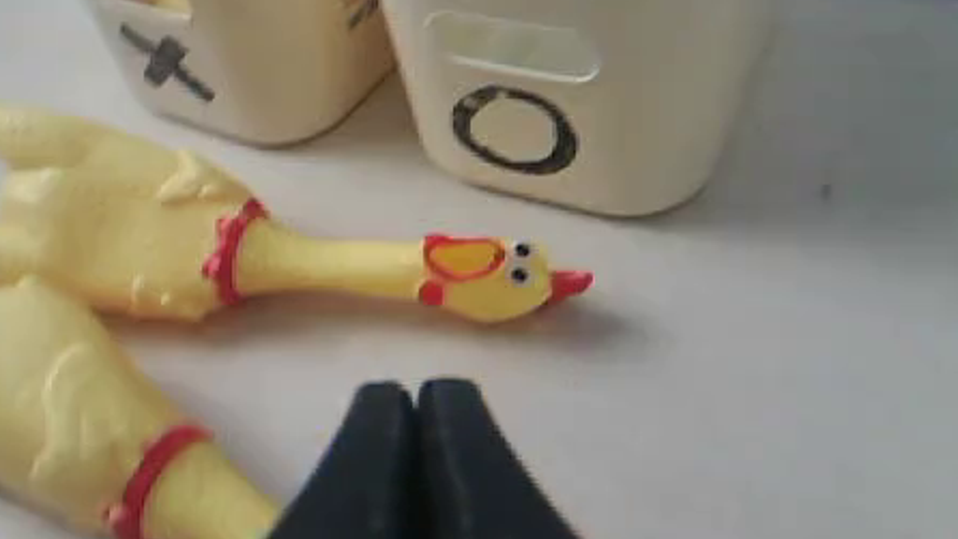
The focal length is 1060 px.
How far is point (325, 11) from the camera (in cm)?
54.8
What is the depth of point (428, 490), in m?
0.092
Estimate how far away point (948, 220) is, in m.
0.491
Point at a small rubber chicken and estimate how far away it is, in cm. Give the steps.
Pixel: (129, 224)
Endpoints: (171, 318), (205, 161)
Size in pixels = sqrt((205 - 171)^2 + (318 - 161)^2) = 161 px
Real size: about 7.3 cm
Depth = focal length * real size / size in pixels = 1060 * 7.3 / 161 = 48.1 cm
